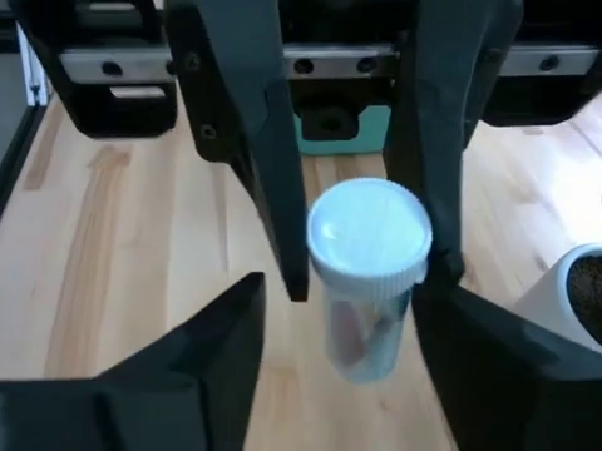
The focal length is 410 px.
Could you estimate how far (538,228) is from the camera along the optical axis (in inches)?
14.23

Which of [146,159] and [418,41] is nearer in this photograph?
[418,41]

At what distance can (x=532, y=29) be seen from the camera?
13.2 cm

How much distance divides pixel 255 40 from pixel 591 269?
26.1 centimetres

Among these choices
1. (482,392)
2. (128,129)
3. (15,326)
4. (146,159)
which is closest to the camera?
(482,392)

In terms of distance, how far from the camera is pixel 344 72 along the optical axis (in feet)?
0.427

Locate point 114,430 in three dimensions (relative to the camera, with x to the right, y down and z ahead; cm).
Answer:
(-1.7, 1.9, 3.8)

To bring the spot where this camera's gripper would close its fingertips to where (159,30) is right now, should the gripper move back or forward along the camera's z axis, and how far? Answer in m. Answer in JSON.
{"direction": "forward", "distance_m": 0.020}

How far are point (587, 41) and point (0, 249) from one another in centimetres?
39.2

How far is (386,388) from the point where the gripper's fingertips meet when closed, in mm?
189

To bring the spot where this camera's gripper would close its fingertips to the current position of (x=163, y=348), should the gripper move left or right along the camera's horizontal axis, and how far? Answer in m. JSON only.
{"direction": "left", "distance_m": 0.035}

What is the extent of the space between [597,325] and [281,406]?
7.58 inches

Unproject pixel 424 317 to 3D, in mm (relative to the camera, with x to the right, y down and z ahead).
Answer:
(29, 22, 96)

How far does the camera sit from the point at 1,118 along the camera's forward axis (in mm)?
435

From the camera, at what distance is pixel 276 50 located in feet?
0.330

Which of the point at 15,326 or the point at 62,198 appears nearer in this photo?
the point at 15,326

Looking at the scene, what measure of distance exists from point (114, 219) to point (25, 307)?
0.302ft

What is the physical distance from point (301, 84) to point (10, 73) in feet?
1.632

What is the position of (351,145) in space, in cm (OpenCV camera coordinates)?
(4.9, -7.7, 39.7)

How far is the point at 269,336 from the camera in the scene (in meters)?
0.290

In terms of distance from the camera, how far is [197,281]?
31.5 cm

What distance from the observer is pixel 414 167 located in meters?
0.099

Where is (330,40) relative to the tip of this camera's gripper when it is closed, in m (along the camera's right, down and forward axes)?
(-0.003, -0.076, 0.019)

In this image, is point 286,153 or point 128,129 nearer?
point 286,153

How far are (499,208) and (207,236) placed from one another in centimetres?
26.4

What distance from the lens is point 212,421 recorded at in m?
0.065

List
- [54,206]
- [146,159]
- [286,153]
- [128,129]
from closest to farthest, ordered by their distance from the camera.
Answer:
[286,153]
[128,129]
[54,206]
[146,159]
